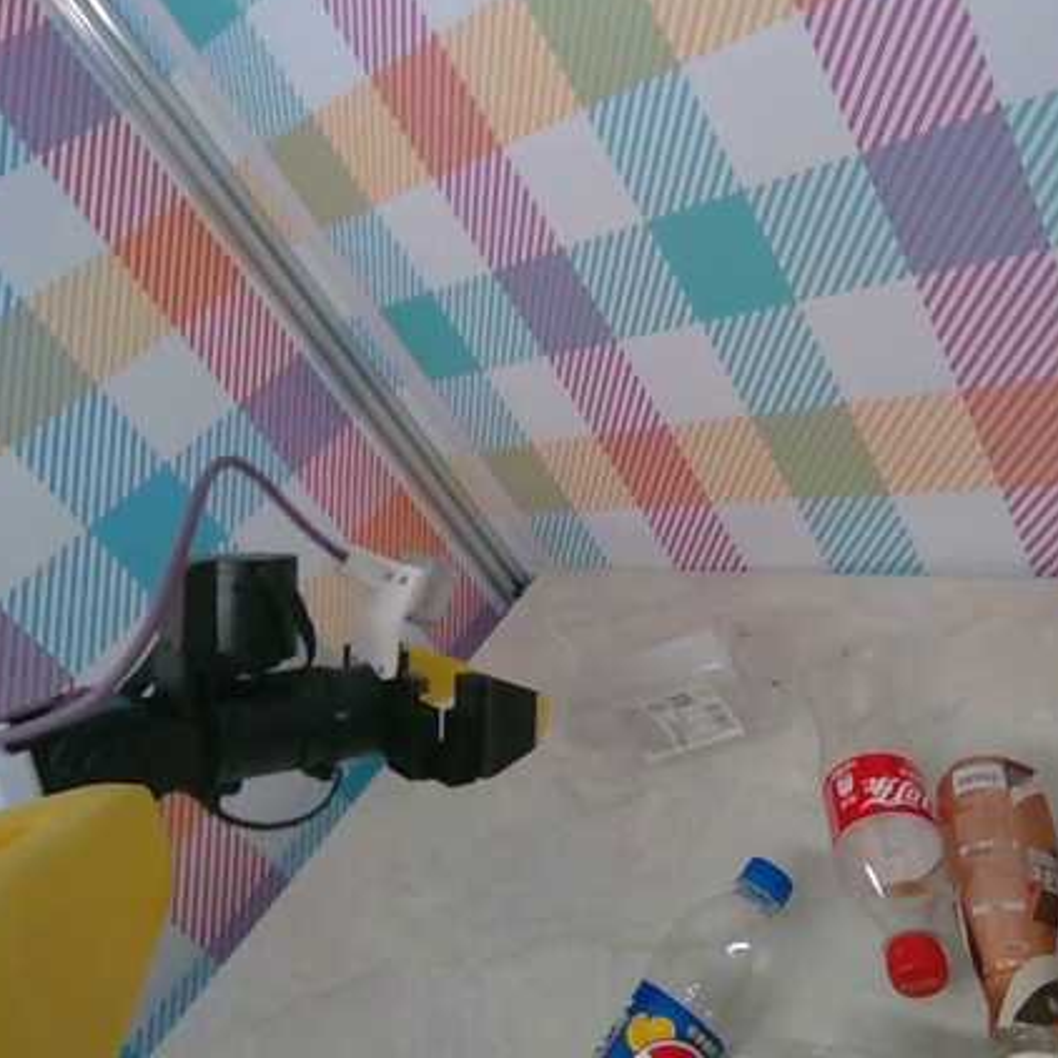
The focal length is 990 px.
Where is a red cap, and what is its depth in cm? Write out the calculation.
Position in the image: (916, 958)
Edges: (917, 933), (917, 996)
Size in pixels = 996 - 933 = 63 px
Real size ≈ 3.0 cm
Distance = focal length * real size / size in pixels = 990 * 3.0 / 63 = 47.1 cm
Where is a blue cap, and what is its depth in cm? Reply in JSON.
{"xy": [760, 876], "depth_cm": 57.3}
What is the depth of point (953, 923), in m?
0.521
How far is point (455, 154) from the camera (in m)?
0.756
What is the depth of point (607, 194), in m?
0.703
